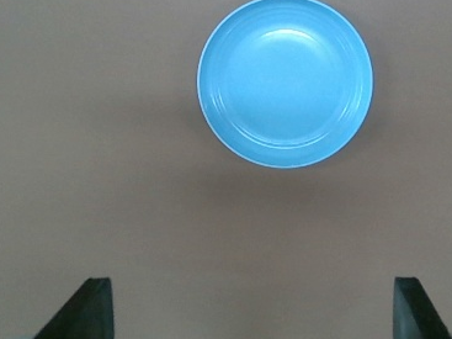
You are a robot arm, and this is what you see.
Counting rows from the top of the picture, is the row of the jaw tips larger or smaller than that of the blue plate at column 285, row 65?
The row number is larger for the jaw tips.
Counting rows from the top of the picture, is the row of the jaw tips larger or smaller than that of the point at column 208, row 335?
The row number is smaller for the jaw tips.
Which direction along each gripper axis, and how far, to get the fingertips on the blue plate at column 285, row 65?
Approximately 0.4 in right, 3.0 in up and 15.4 in forward.
